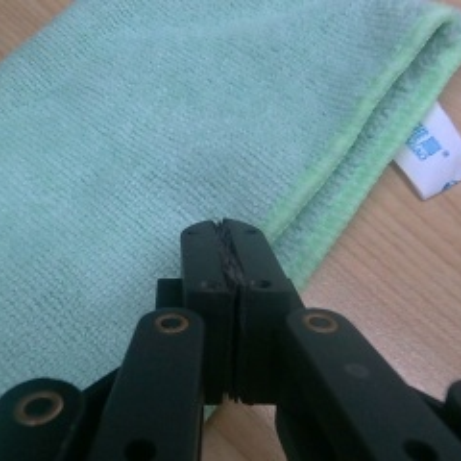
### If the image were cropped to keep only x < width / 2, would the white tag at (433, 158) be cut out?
yes

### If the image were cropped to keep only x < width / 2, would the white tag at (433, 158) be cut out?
yes

